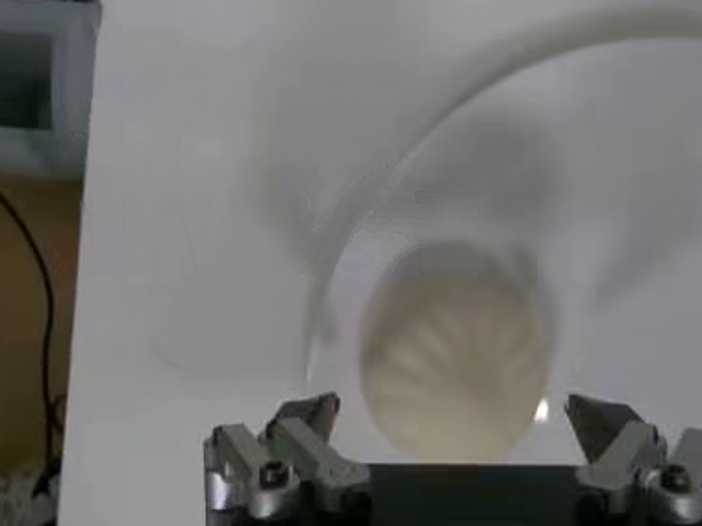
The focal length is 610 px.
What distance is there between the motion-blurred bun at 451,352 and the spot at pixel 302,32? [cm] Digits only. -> 16.4
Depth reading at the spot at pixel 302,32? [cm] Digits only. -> 28.8
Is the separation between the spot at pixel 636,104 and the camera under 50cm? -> yes
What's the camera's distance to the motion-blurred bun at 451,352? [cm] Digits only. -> 27.7
